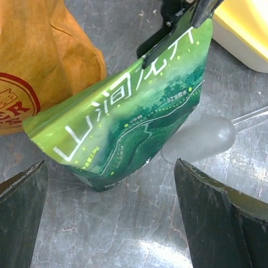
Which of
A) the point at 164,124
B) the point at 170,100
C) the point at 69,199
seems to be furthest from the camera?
the point at 69,199

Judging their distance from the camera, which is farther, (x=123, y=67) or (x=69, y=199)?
(x=123, y=67)

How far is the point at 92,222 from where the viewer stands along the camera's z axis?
38.5 centimetres

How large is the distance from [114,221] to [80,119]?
235 millimetres

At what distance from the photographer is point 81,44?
36.1cm

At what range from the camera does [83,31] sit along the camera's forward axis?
39.1cm

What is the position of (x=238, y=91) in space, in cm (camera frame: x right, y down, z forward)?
(17.8, -7.2, 44.5)

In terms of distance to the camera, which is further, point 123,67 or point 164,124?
point 123,67

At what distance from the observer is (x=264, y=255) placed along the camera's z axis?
66mm

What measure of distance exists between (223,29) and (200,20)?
23.0 centimetres

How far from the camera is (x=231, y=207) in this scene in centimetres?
8.5

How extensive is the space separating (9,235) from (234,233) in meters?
0.079

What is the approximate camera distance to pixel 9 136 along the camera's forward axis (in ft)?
1.311

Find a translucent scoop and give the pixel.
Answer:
(202,138)

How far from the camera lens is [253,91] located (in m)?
0.447

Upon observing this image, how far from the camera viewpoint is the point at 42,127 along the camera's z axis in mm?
195

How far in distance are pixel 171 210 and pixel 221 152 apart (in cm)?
12.5

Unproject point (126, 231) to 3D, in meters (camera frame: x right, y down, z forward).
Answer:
(-0.012, 0.150, 0.387)
